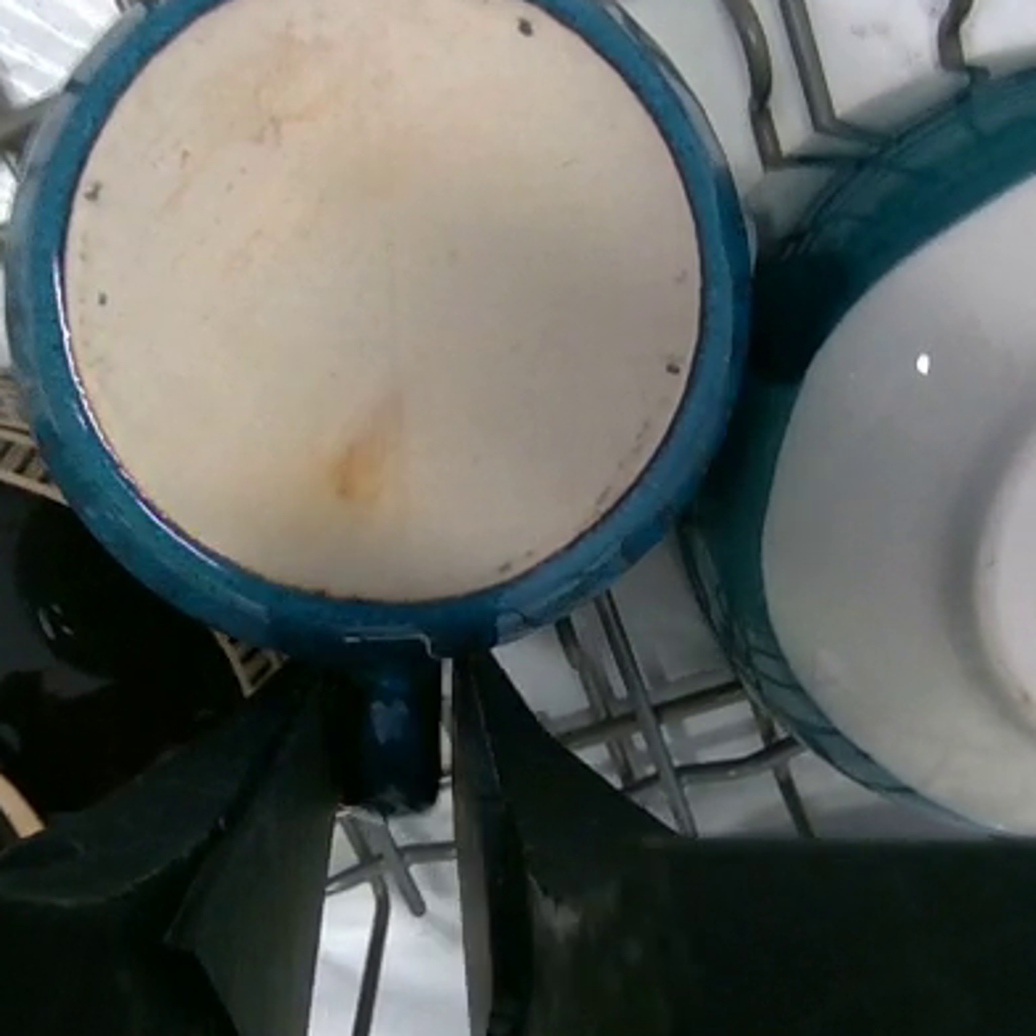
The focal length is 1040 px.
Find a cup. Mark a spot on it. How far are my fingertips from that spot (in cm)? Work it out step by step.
Where the fingertips would meet: at (394, 665), depth ≈ 14.9 cm
Cup: at (971, 527), depth ≈ 11.5 cm
Ahead = object depth - fingertip depth = 11.5 - 14.9 = -3.4 cm
Right of the fingertips ≈ 6.5 cm
Down from the fingertips ≈ -2.0 cm
Total distance = sqrt(ahead^2 + right^2 + down^2) = sqrt((-3.4)^2 + 6.5^2 + (-2.0)^2) = 7.6 cm
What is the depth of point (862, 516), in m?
0.119
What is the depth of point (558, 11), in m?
0.102
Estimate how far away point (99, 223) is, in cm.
10.4
